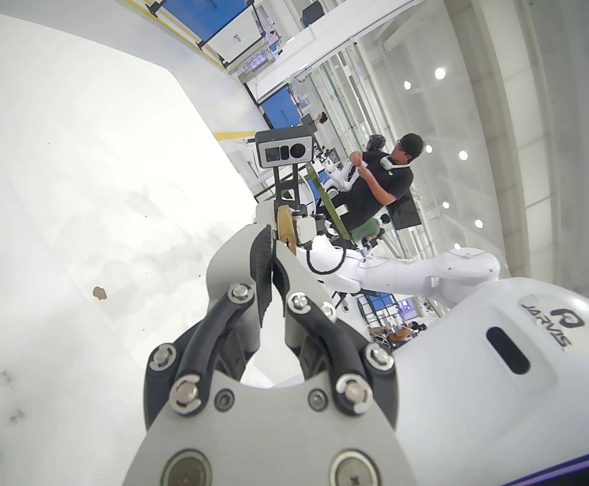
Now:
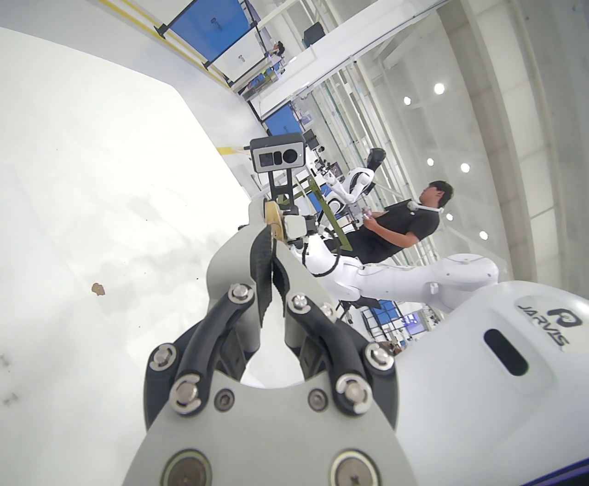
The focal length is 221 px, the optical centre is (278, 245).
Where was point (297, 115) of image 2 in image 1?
[295, 98]
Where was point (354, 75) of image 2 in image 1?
[353, 57]
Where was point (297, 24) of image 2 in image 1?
[294, 2]
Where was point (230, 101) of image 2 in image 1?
[225, 84]
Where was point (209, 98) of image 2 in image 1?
[203, 80]
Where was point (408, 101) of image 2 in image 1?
[408, 85]
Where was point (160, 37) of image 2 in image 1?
[153, 16]
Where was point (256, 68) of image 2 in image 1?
[253, 48]
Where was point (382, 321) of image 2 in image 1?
[377, 308]
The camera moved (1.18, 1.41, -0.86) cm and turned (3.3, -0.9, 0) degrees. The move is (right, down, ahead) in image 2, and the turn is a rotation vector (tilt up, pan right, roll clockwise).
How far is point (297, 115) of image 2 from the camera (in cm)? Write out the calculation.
Match in image 1: (295, 98)
Lens distortion: small
With the camera's turn undone = (295, 98) rotated by (-3.3, 0.9, 0) degrees = (298, 116)
Disparity in x = 298 - 297 = 1 px, too small to triangulate
Estimated depth: about 538.5 cm
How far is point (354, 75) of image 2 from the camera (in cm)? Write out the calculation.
Match in image 1: (353, 57)
Lens distortion: too large to triangulate
Estimated depth: about 492.9 cm
